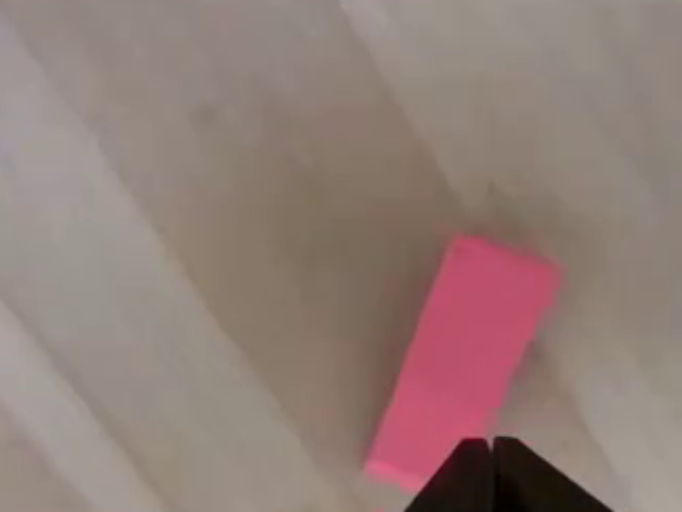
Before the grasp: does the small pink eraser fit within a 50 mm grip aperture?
Yes.
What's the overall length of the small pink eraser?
Approximately 49 mm.
